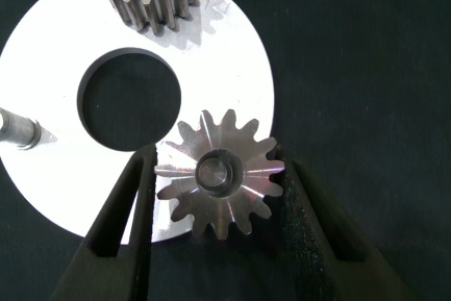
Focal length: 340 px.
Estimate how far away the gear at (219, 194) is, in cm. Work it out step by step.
Actual size ≈ 3.7 cm
Edge pixels: (219, 125), (219, 239)
Size in the image = 239 - 125 = 114 px
Distance = focal length · actual size / size in the image = 340 · 3.7 / 114 = 11.0 cm
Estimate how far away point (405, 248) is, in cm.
16.0
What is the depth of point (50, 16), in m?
0.16
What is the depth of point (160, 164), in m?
0.12
